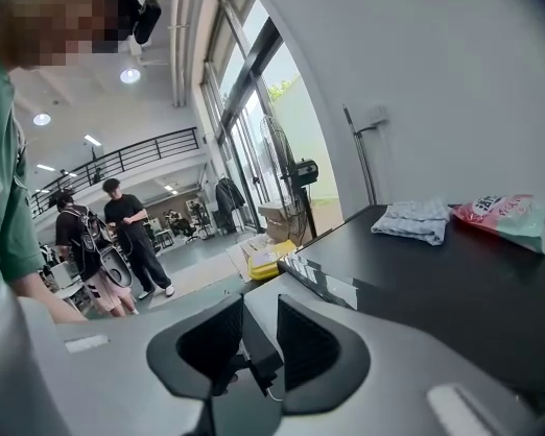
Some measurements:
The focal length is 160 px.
**How far away does the point at (350, 95) sit from the point where this was shot, in meters? A rough figure will do.**
0.7

**How far away does the point at (181, 283) sit from the point where this was shot, in meters? A rough figure will do.**
2.2

**How far away does the point at (276, 229) sit from the point where this was shot, in meters? A rough figure will do.**
1.6

**How far away does the point at (377, 166) sit from the point where this was shot, in meters? A rough figure will do.**
0.7

**How far away does the point at (204, 299) sit from the point where this was shot, in meters? A rough figure will do.**
1.6

**How far away does the point at (291, 97) sit from the point where this was shot, in meters? A rough figure will do.**
1.4

**Is it more than 0.4 meters from the camera to the point at (335, 121)? (Y/N)**
Y

**I need the actual distance from the point at (377, 166) to the point at (291, 97), not the on-screen one. (in meters) A rough figure will do.**
1.2

